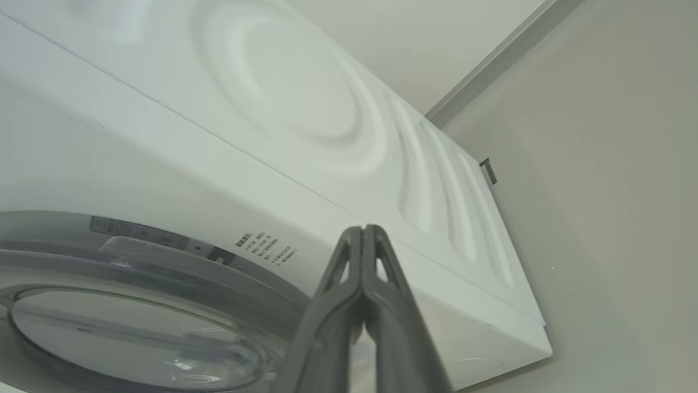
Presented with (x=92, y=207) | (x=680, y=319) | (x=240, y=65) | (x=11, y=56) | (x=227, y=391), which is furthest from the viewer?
(x=227, y=391)

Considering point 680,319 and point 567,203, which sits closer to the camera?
point 680,319

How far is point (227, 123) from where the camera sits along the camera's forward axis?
0.288 metres

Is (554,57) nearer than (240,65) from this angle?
No

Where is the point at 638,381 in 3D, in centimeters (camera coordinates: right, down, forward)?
(34.9, 22.4, 40.8)

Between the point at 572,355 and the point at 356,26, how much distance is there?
2.356 ft

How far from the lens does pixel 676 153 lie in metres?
0.499

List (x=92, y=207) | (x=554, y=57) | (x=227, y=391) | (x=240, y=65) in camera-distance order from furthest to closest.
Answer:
(x=554, y=57), (x=227, y=391), (x=240, y=65), (x=92, y=207)

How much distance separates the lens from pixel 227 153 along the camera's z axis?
0.271 meters

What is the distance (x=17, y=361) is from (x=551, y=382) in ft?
2.350

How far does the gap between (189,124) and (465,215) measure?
38.8 cm

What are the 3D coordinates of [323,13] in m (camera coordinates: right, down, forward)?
(-0.053, -0.387, 0.752)

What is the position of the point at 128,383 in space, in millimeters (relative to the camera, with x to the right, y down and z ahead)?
(-329, 279, 543)

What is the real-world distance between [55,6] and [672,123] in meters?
0.762

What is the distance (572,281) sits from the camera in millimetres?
535

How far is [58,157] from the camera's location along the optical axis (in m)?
0.255

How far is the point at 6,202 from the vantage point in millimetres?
292

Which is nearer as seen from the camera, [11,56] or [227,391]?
[11,56]

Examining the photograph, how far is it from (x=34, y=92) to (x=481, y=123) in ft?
2.941

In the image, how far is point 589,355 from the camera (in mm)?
467

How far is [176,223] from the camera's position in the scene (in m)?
0.293

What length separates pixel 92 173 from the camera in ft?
0.863

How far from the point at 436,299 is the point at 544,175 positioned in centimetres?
45.9
